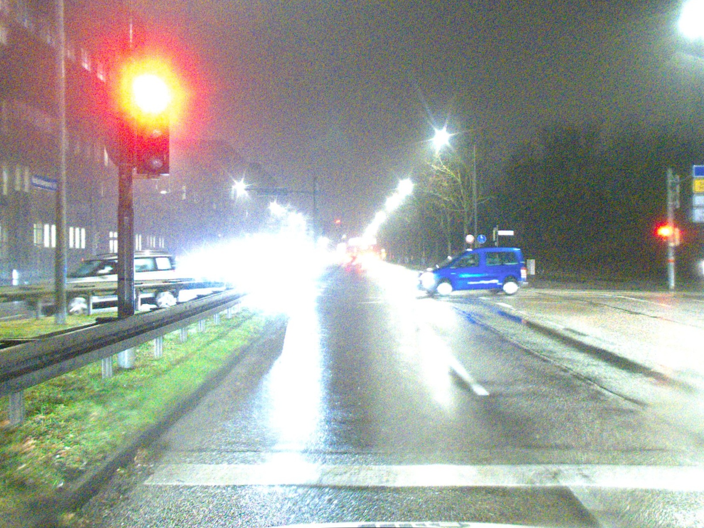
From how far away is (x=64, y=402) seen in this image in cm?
644

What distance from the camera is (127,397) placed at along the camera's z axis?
6.71 m

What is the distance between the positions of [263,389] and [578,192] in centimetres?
5924

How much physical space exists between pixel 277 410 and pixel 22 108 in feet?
189

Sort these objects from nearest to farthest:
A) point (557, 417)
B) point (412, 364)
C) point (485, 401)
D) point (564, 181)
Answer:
point (557, 417) → point (485, 401) → point (412, 364) → point (564, 181)

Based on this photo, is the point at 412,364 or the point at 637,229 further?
the point at 637,229

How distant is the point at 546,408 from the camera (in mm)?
7424

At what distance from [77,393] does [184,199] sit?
131 ft

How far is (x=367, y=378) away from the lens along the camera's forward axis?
943 centimetres

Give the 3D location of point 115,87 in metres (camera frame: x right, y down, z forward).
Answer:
(-2.84, -2.03, 8.66)

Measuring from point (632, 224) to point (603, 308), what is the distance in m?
38.8

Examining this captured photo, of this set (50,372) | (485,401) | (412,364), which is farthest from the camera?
(412,364)

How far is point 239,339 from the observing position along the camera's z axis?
1169 cm

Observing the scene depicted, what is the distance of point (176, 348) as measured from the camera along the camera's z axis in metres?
10.2

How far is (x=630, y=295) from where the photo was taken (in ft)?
87.0

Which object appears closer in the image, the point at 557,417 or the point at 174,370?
the point at 557,417

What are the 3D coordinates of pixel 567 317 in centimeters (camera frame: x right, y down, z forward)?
(555, 130, 1809)

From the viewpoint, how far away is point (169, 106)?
342 inches

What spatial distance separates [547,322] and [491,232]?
36461mm

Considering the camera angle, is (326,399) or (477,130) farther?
(477,130)

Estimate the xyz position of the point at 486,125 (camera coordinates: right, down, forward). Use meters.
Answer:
(10.48, -10.30, 54.84)

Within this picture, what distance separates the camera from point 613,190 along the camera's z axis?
53508mm

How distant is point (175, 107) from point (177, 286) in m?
9.81
